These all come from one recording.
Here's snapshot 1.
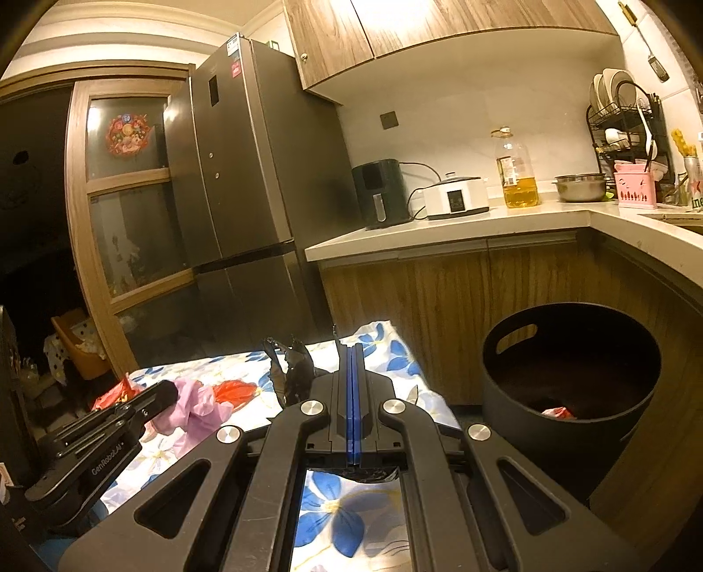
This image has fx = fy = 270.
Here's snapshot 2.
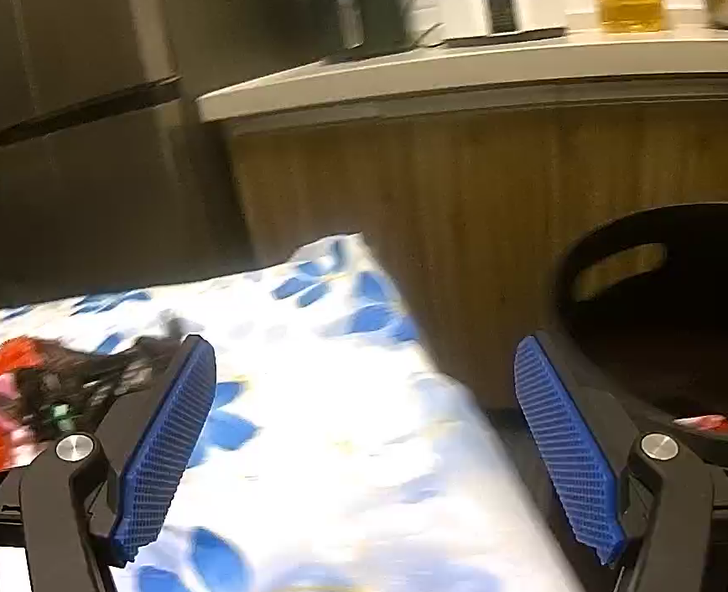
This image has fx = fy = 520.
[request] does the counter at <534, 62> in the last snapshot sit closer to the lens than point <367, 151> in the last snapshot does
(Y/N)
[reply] Y.
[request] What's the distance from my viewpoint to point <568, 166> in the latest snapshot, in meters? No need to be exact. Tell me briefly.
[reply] Around 0.74 metres.
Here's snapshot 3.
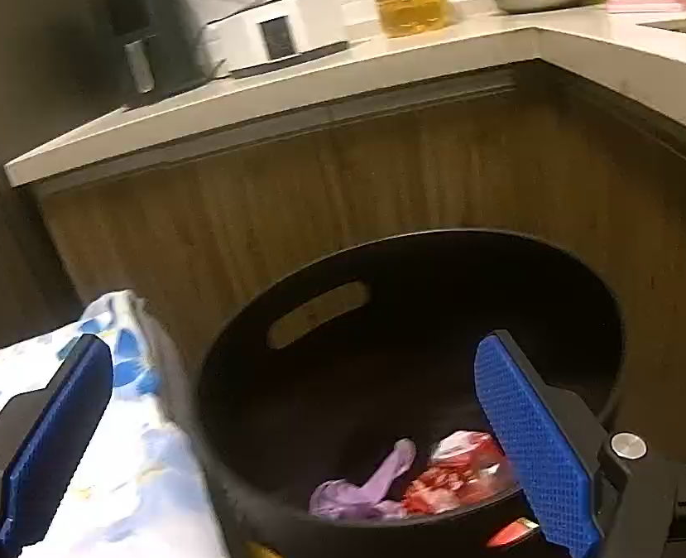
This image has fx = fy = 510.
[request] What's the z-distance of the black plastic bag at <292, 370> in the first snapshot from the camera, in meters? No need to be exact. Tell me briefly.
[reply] 0.12 metres, roughly.
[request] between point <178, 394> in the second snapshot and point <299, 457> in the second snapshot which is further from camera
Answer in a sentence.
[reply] It's point <299, 457> in the second snapshot.
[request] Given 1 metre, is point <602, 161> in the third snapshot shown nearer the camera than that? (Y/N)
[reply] Y.
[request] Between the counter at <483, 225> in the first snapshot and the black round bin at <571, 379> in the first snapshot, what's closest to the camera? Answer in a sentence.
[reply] It's the black round bin.
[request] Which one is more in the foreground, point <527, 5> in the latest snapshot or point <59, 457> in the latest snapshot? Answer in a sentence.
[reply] I'd say point <59, 457> in the latest snapshot.
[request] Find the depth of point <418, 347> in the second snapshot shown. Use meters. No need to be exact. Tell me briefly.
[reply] Looks like 0.36 metres.
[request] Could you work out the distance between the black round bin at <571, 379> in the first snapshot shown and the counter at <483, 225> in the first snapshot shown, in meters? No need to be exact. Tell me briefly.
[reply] Approximately 0.52 metres.
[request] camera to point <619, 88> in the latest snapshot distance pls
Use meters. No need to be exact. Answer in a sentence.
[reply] It's 0.40 metres away.
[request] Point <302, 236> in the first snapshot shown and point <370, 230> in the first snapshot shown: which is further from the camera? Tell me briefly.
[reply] point <370, 230> in the first snapshot shown
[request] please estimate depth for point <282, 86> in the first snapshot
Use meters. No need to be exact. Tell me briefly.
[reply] Looks like 0.91 metres.
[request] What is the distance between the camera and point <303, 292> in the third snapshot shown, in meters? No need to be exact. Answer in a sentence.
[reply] That's 0.34 metres.
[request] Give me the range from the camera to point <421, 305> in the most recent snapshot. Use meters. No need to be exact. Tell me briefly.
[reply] 0.37 metres from the camera.
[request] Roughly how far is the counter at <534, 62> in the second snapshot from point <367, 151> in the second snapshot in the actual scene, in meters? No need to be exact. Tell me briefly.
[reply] Roughly 0.32 metres.
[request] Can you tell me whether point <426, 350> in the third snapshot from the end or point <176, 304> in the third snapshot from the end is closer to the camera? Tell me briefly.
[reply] point <426, 350> in the third snapshot from the end
